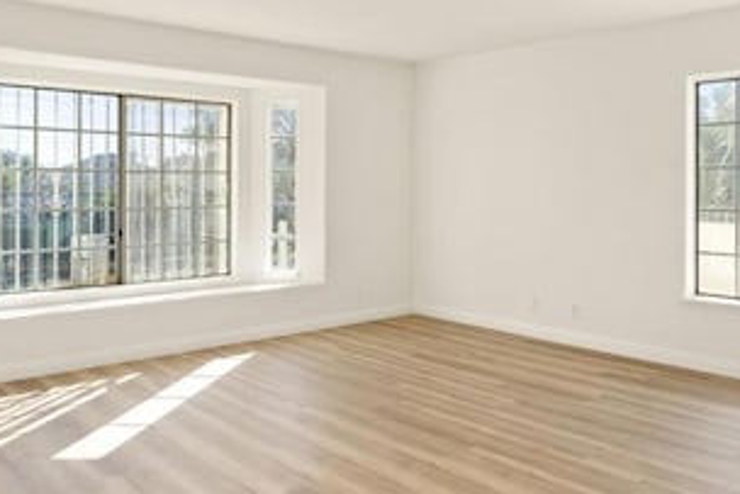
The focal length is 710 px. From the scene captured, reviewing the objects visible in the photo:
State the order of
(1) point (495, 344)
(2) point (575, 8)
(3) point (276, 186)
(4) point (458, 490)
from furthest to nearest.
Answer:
(3) point (276, 186) > (1) point (495, 344) > (2) point (575, 8) > (4) point (458, 490)

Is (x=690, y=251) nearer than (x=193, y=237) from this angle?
Yes

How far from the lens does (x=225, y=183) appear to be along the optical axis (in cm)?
697

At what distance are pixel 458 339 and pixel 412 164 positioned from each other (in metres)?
2.15

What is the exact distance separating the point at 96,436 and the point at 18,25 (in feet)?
9.61

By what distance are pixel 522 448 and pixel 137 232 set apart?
4.13 metres

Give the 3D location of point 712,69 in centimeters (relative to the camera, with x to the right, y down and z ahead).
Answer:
(250, -129, 487)

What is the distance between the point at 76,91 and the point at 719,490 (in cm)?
549

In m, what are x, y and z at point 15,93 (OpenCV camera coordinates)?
(-2.71, -1.21, 5.86)

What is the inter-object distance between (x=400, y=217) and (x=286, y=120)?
153 centimetres

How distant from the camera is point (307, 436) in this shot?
3.95 m

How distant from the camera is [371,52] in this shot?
6.79m

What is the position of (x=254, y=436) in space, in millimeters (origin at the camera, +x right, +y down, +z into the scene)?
(-586, 996, 3974)

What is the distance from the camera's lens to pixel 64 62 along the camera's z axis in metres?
5.63

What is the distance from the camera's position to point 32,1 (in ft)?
16.9

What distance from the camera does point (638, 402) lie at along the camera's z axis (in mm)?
4333

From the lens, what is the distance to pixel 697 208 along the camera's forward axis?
204 inches

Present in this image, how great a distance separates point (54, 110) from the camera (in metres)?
6.06

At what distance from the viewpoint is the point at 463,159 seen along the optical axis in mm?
6948

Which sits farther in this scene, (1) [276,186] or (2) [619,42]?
(1) [276,186]

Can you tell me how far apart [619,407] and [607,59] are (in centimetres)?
284

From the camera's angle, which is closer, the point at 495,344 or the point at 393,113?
the point at 495,344

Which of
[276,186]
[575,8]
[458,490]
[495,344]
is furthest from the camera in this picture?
[276,186]
